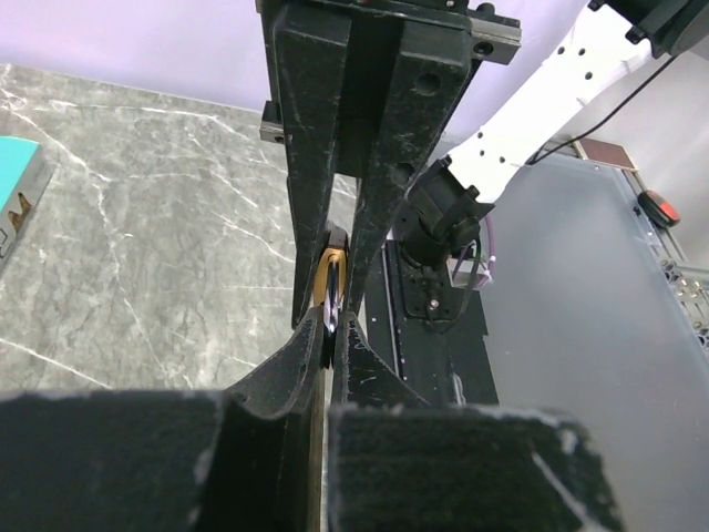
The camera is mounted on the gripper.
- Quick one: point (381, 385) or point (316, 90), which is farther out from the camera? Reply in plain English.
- Farther: point (316, 90)
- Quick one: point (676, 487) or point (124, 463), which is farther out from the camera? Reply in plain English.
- Farther: point (676, 487)
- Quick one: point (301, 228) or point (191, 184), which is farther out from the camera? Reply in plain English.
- Farther: point (191, 184)
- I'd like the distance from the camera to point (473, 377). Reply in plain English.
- Its depth is about 511 millimeters.
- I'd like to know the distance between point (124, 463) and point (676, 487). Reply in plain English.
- Estimated: 670 millimeters.
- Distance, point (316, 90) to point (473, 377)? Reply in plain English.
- Around 450 millimeters, point to point.
